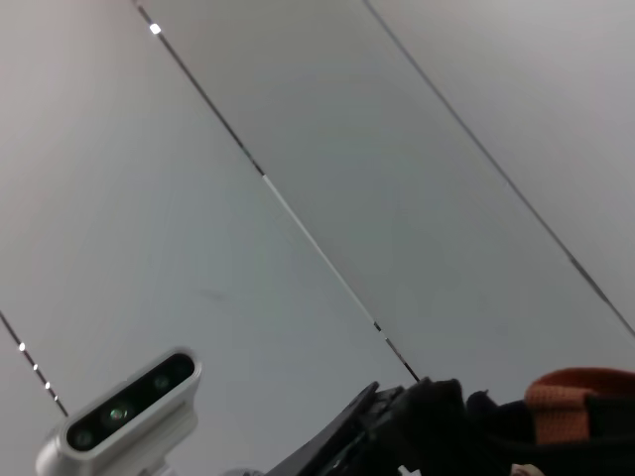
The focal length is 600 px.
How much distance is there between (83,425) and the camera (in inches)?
11.14

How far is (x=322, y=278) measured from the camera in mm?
909

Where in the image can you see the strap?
(581,397)

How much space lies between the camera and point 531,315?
63.0 centimetres

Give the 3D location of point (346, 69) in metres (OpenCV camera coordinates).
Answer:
(0.025, -0.184, 0.653)

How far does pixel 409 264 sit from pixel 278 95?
0.277m

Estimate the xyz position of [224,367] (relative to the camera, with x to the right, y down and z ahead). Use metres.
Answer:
(-0.137, 0.177, 0.833)

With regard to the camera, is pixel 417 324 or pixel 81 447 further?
pixel 417 324

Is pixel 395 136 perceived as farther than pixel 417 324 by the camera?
No

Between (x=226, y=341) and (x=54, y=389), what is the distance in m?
0.224

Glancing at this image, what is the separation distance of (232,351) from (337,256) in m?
0.204

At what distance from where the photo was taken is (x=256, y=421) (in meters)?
0.821

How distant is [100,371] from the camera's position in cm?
79.2

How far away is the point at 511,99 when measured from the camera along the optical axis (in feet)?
1.666

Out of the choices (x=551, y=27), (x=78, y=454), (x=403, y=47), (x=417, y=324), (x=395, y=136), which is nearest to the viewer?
(x=78, y=454)

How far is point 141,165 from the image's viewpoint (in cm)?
89.5

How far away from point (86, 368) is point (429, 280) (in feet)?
1.499

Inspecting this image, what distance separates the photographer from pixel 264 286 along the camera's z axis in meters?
0.884
